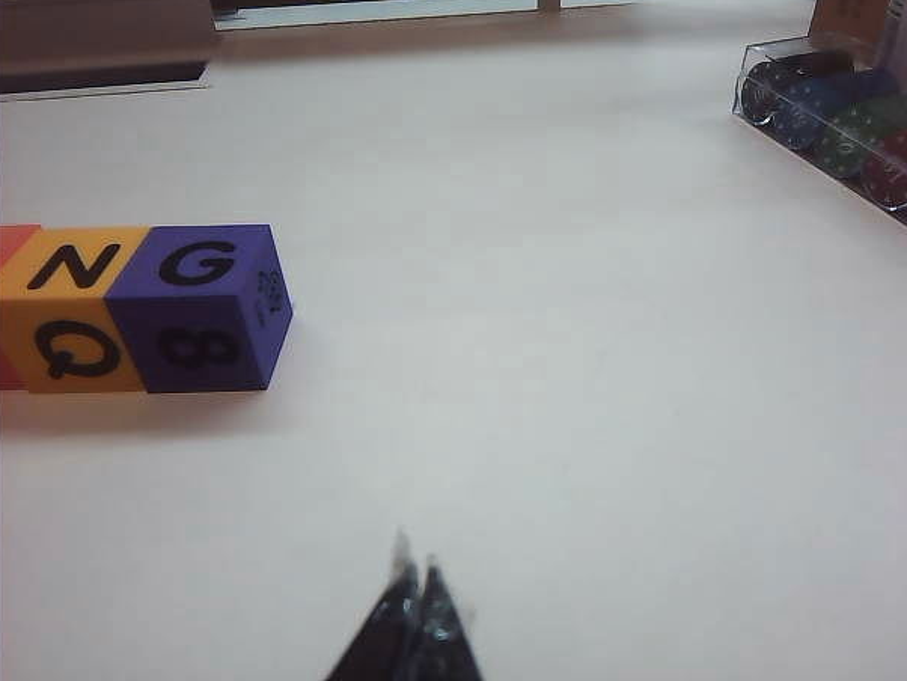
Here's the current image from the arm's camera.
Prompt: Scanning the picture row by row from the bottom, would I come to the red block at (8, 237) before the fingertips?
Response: No.

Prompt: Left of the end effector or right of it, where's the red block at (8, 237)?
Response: The red block at (8, 237)? left.

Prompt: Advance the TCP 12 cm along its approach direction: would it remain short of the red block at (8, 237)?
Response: Yes

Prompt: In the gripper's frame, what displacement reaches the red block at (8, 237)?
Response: Move the gripper 20.0 cm left, 4.4 cm down and 20.4 cm forward.

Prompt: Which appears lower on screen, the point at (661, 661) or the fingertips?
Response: In the frame, the point at (661, 661) appears lower than the fingertips.

